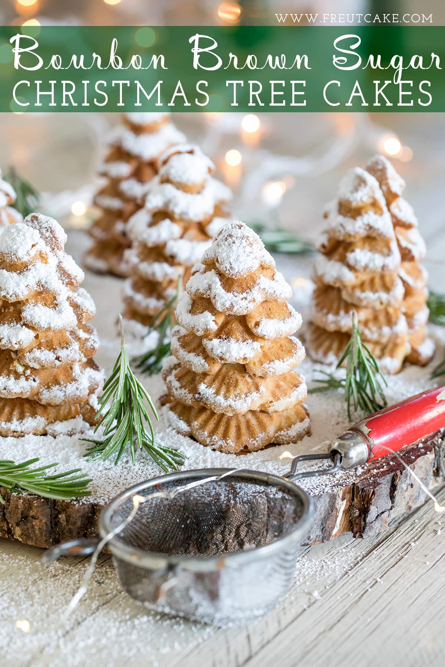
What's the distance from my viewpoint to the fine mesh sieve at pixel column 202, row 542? Along the camera's viewing axis, the fine mesh sieve at pixel column 202, row 542 is 44.8 centimetres out.
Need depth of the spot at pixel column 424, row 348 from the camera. From where the picture was taken, the spot at pixel column 424, row 348 is about 57.2 centimetres away.
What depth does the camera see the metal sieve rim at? Relative to the camera, the metal sieve rim sits at a depth of 38.7 centimetres.
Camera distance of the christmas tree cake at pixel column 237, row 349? The estimated depth of the christmas tree cake at pixel column 237, row 349 from the camera is 46.3 centimetres.
